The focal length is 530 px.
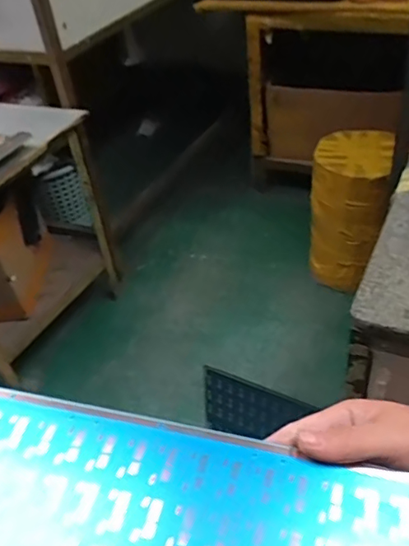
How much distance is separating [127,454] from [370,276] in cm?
41.7

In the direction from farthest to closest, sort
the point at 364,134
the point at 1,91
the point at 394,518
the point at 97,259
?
the point at 1,91 → the point at 97,259 → the point at 364,134 → the point at 394,518

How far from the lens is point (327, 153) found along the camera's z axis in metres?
1.173

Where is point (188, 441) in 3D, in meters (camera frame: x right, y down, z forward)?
(-0.010, 0.100, 0.314)

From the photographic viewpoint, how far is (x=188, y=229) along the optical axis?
5.213 feet

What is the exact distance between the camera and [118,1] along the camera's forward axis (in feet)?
4.048

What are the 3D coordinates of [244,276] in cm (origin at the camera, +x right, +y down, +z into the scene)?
(10.3, 1.0, 139.1)

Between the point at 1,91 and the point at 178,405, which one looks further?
the point at 1,91

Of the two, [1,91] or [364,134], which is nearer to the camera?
[364,134]

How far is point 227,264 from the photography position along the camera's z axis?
1.436 metres

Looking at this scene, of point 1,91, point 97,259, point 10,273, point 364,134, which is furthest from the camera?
point 1,91

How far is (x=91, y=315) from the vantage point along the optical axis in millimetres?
1330

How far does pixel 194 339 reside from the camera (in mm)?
1265

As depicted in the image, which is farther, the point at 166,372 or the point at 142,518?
the point at 166,372

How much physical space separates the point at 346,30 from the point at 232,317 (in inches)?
30.53

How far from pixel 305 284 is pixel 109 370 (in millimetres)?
539

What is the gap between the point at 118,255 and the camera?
4.590 ft

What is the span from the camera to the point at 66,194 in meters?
1.467

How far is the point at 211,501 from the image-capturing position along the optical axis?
292 millimetres

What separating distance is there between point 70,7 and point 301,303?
832 mm

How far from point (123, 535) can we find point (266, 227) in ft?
4.470

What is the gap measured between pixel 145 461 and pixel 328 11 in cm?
130.3

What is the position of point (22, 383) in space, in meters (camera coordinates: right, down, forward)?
(-0.395, 0.241, 1.164)
